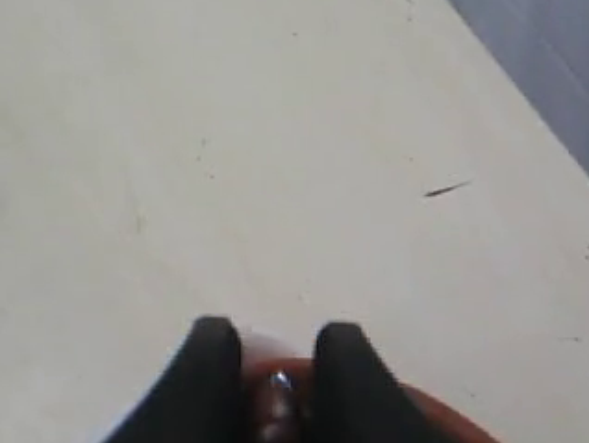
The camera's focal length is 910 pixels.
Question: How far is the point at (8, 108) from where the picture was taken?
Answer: 35.2 cm

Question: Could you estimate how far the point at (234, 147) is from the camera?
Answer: 37.6 cm

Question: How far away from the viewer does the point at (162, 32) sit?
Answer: 38.8 cm

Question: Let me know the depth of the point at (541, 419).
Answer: 36.9 cm

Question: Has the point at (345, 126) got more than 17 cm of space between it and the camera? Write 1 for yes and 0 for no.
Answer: 1

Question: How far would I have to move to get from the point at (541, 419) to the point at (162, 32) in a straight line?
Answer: 22.1 cm

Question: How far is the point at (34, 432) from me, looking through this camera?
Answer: 30.9 cm

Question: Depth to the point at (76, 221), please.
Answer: 34.2 cm

